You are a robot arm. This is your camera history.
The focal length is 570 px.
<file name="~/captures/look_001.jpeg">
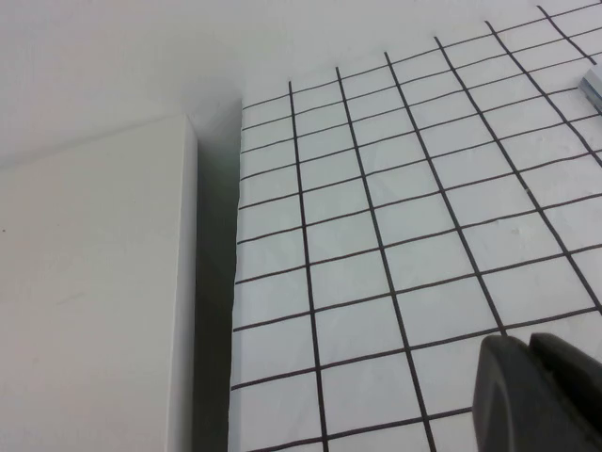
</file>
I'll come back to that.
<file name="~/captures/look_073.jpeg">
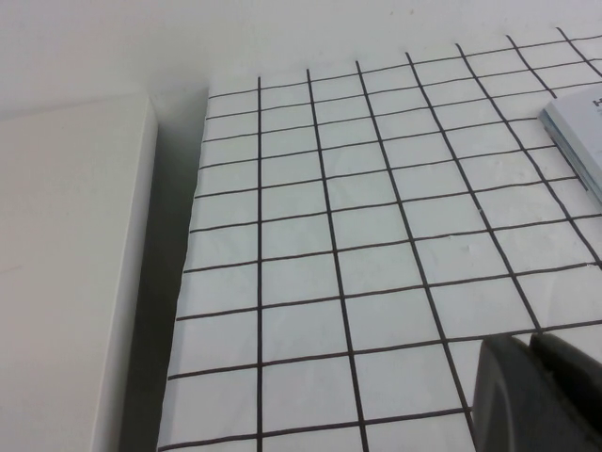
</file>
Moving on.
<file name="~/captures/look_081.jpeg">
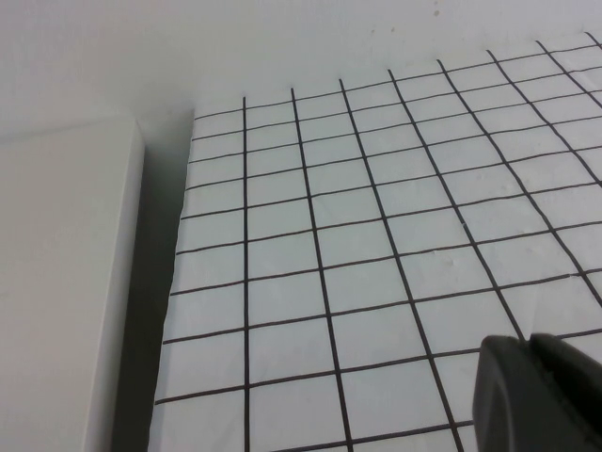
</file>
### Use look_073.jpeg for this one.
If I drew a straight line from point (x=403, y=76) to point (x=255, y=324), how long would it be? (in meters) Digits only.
0.311

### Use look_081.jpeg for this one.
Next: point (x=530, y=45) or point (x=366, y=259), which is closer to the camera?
point (x=366, y=259)

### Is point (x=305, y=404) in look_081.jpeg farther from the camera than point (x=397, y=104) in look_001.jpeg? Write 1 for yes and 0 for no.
0

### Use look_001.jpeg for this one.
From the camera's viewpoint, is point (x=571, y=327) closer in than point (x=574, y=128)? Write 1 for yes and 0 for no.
1

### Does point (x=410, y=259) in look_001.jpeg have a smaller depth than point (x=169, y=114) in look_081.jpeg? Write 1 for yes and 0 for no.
1

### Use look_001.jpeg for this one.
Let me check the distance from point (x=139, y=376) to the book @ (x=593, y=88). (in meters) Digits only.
0.380

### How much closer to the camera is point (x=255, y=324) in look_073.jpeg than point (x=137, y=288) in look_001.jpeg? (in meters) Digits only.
0.083

